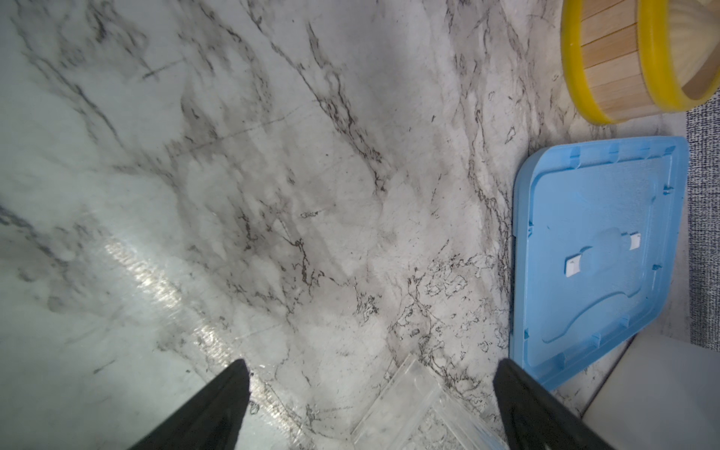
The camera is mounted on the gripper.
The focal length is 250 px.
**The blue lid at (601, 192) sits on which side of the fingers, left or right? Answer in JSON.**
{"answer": "right"}

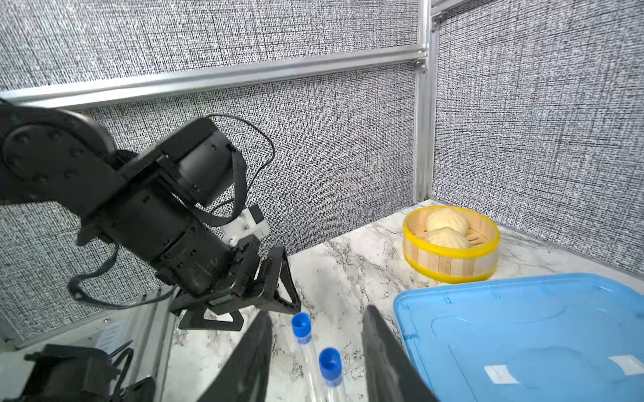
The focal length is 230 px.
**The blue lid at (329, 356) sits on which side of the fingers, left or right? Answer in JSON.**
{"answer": "right"}

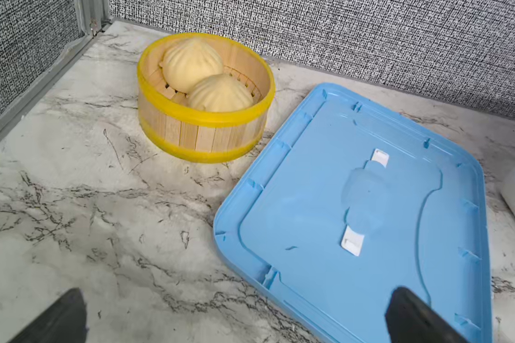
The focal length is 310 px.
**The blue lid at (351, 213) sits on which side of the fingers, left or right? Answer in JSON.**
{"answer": "right"}

